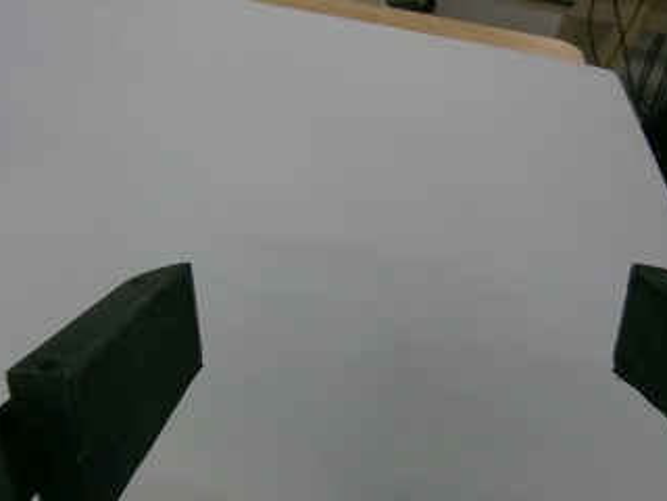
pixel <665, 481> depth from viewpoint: 14.4 centimeters
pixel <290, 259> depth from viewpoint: 19.8 centimeters
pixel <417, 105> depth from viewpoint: 28.8 centimeters
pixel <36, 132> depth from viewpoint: 24.8 centimeters
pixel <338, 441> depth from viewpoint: 14.9 centimeters
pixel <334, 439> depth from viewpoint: 14.9 centimeters
